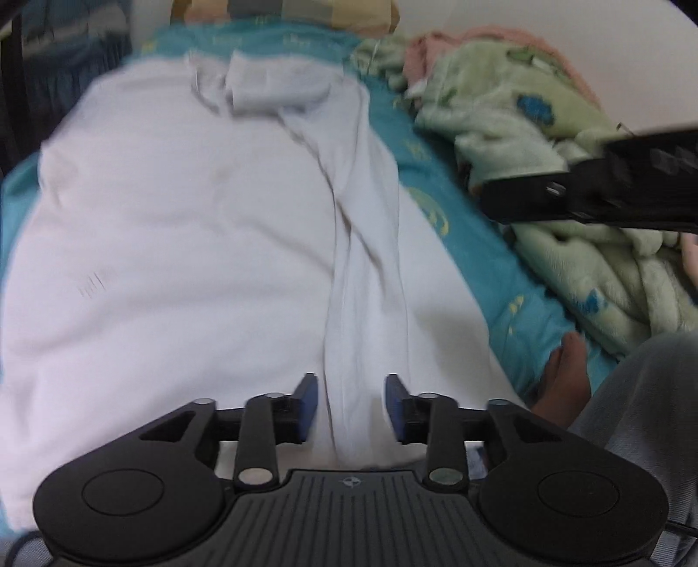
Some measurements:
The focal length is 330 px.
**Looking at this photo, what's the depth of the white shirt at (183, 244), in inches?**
Roughly 8.9 inches.

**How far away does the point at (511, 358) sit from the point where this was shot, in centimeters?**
Looks like 30.2 centimeters.

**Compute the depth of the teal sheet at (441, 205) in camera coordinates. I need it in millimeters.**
The depth is 403 millimeters.

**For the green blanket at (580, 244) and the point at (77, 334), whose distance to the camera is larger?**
The green blanket at (580, 244) is farther.

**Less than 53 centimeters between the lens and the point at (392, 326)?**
Yes

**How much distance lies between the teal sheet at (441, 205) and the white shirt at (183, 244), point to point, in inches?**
Somewhere around 12.4 inches.

